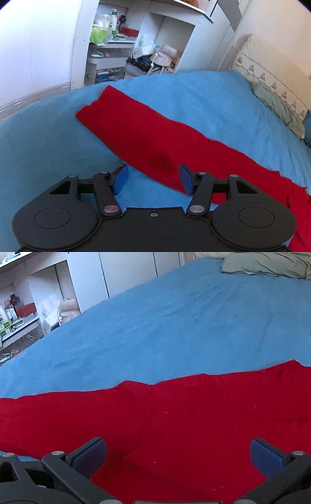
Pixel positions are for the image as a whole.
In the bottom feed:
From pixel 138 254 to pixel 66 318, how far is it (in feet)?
1.87

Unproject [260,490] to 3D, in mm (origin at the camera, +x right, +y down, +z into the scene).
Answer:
(32, 35, 60)

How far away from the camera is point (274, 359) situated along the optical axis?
311 mm

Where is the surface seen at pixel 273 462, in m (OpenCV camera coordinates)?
(0.055, 0.040, 0.091)

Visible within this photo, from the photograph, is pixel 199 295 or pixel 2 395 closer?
pixel 2 395

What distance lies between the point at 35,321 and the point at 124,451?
3.354ft

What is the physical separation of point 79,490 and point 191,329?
1.356 ft

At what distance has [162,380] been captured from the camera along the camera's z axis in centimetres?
31.2

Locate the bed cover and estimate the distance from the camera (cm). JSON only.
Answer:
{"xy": [204, 319], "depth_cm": 48.4}

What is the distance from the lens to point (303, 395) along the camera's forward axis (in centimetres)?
23.2

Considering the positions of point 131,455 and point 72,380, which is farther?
point 72,380

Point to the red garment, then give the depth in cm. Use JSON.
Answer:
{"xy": [219, 418], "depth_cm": 23.2}

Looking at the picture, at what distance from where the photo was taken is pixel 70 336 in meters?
0.50

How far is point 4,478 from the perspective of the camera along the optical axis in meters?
0.07

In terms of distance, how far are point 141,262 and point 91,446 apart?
1281mm

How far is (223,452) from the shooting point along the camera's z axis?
194 millimetres

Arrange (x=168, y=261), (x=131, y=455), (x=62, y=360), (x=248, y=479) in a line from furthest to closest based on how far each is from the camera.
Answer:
(x=168, y=261) > (x=62, y=360) > (x=131, y=455) > (x=248, y=479)

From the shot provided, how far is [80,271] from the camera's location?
0.79 m

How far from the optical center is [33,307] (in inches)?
38.75

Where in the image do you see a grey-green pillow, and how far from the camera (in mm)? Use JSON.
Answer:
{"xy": [280, 264], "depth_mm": 846}
